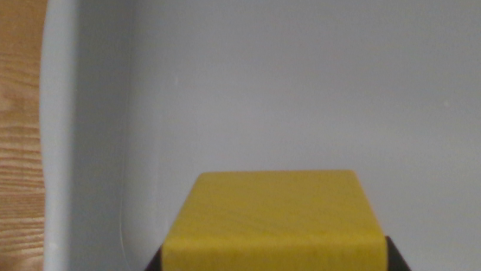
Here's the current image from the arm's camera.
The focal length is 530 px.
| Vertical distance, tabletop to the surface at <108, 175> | 3.8 centimeters. |
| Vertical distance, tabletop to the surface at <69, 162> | 9.9 centimeters. |
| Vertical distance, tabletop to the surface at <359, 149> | 0.0 centimeters. |
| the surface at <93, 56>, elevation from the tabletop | 7.1 centimeters. |
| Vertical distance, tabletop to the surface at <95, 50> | 6.9 centimeters. |
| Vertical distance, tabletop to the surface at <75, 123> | 9.4 centimeters. |
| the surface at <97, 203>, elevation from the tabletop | 5.6 centimeters. |
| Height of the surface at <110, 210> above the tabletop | 3.3 centimeters. |
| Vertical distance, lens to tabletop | 45.2 centimeters. |
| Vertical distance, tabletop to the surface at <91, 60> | 7.4 centimeters. |
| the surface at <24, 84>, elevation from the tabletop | 0.0 centimeters. |
